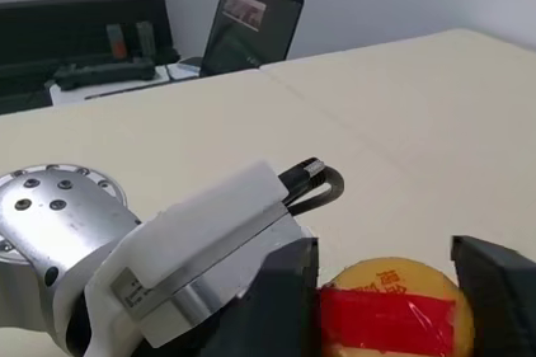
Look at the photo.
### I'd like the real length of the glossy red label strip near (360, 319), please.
2.2 centimeters.

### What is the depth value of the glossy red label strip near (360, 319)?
8.4 centimeters.

